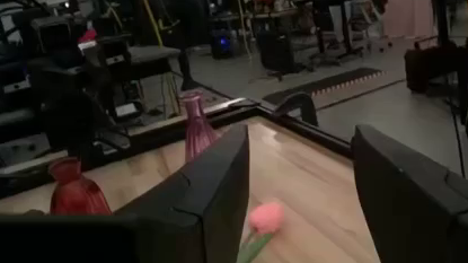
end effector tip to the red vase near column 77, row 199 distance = 0.415 meters
